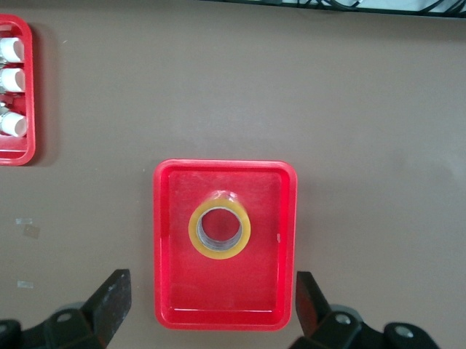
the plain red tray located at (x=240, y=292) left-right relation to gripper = right
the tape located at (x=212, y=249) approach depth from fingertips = 34.3 centimetres
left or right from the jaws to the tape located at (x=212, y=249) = left
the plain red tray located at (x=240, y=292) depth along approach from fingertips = 38.5 centimetres
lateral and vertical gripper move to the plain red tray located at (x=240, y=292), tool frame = right 2.6 centimetres and down 22.5 centimetres
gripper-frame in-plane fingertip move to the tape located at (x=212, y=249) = left 2.6 centimetres and down 11.5 centimetres
